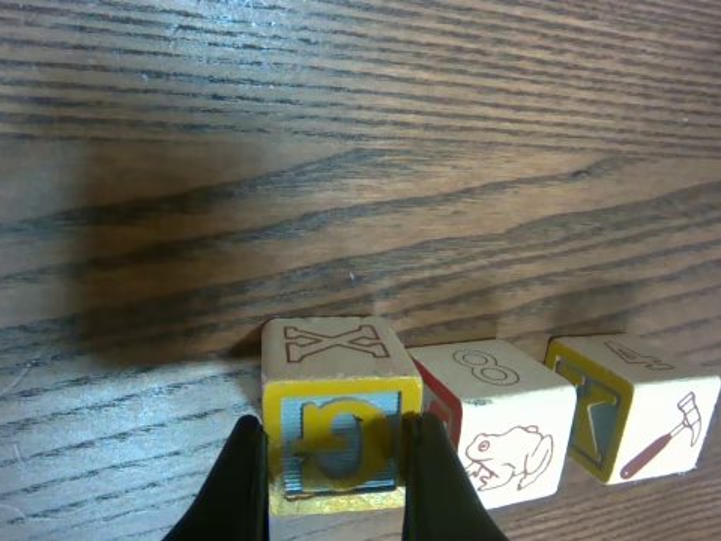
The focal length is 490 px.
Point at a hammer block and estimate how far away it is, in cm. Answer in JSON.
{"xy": [643, 429], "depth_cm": 12.2}
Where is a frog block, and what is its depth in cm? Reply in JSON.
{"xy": [496, 429], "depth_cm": 10.6}
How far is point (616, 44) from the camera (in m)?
0.124
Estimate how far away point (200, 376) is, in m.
0.114
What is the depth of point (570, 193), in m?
0.132
